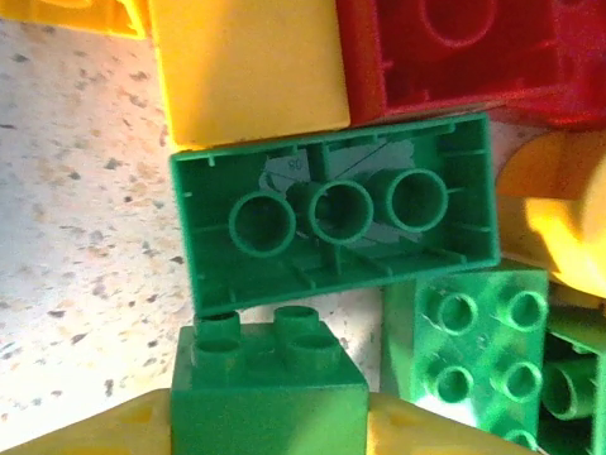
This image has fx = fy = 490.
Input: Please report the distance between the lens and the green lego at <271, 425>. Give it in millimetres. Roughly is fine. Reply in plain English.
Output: Somewhere near 80 mm.
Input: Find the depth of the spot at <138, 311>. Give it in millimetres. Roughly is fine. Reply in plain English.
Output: About 114 mm.
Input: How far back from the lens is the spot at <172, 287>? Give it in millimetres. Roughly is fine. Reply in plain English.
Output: It's about 116 mm away.
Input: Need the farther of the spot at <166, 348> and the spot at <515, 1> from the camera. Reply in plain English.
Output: I think the spot at <166, 348>.
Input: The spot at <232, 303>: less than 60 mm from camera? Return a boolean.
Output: false
